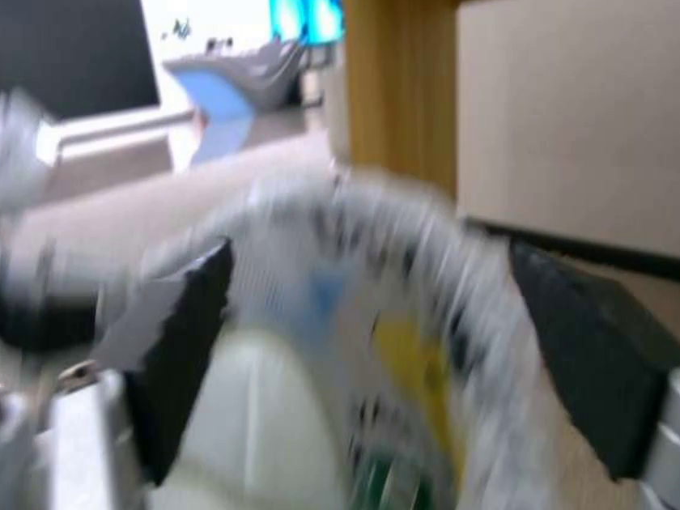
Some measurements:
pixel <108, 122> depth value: 417 cm
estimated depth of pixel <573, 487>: 57 cm
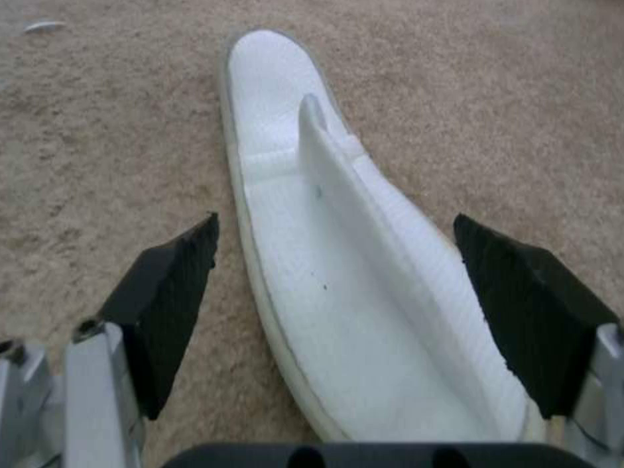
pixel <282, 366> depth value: 16 cm
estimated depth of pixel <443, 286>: 18 cm
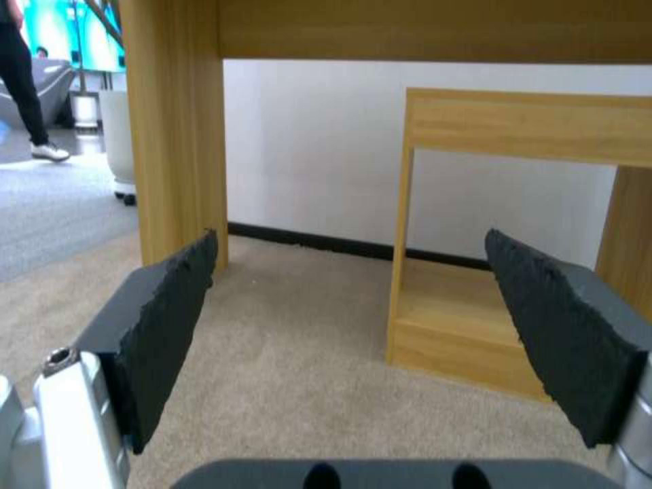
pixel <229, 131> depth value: 144 cm
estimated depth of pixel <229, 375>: 73 cm
